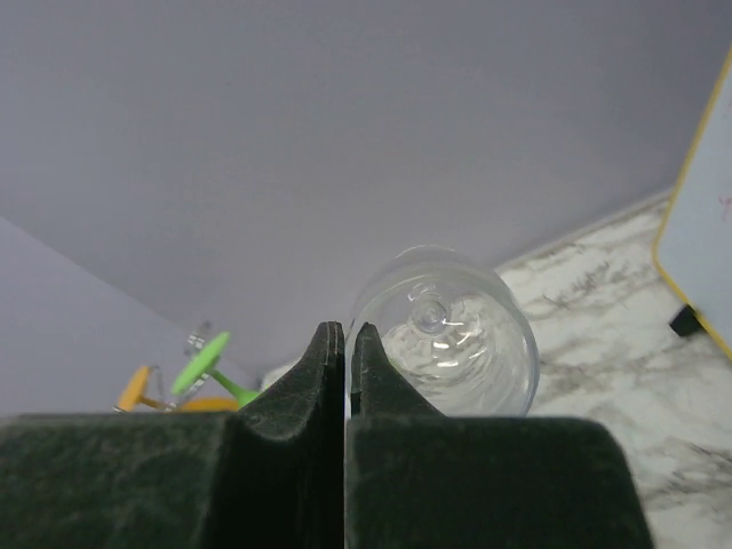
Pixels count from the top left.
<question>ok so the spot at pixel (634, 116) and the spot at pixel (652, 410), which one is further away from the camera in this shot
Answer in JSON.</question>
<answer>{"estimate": "spot at pixel (634, 116)"}</answer>
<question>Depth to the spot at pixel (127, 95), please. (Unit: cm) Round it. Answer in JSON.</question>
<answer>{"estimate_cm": 64}</answer>
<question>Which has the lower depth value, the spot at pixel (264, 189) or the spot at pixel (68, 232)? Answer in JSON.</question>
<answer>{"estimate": "spot at pixel (264, 189)"}</answer>
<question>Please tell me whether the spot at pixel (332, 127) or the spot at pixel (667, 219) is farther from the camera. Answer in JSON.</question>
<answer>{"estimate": "spot at pixel (332, 127)"}</answer>
